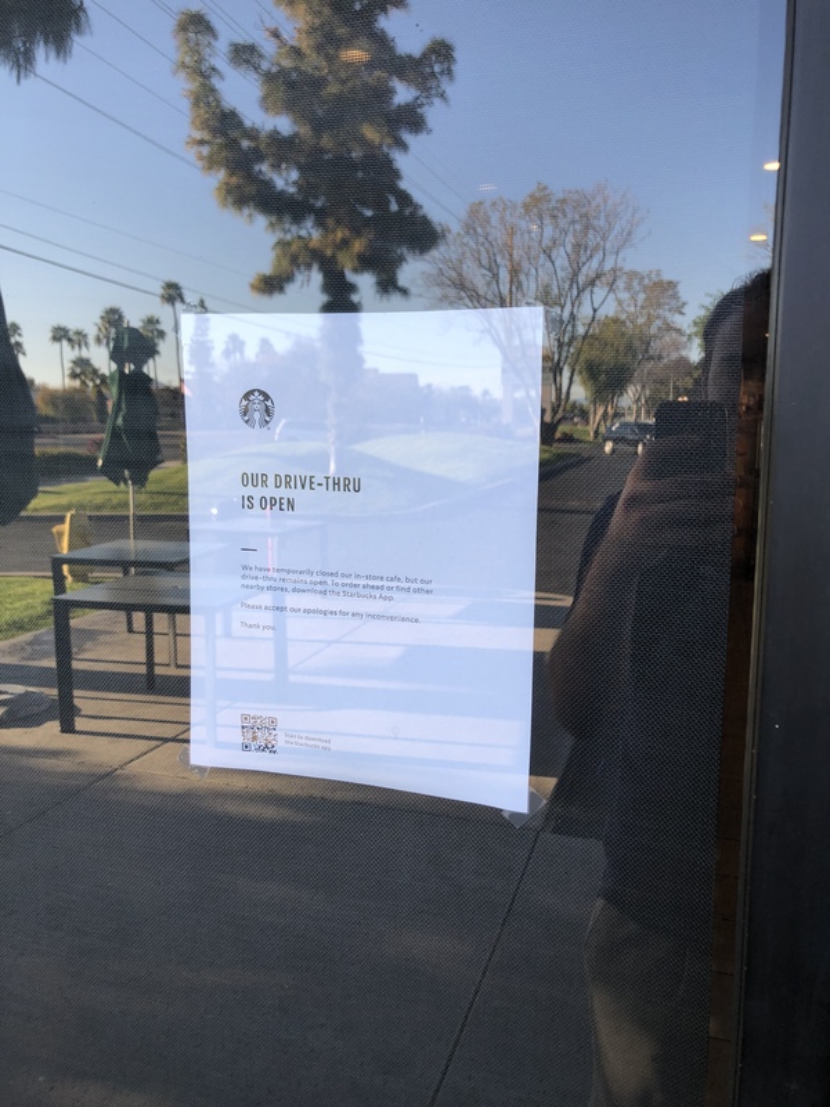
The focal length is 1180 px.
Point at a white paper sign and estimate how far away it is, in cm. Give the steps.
Location: (365, 544)
Edges: (353, 316), (378, 785)
Apparent size = √((378 − 353)² + (785 − 316)²) = 470 px
Actual size ≈ 27.5 cm
Distance from the camera = focal length × actual size ÷ apparent size = 1180 × 27.5 ÷ 470 = 69.0 cm
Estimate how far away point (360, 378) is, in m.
0.68
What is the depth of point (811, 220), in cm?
58.2
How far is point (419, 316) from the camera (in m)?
0.67
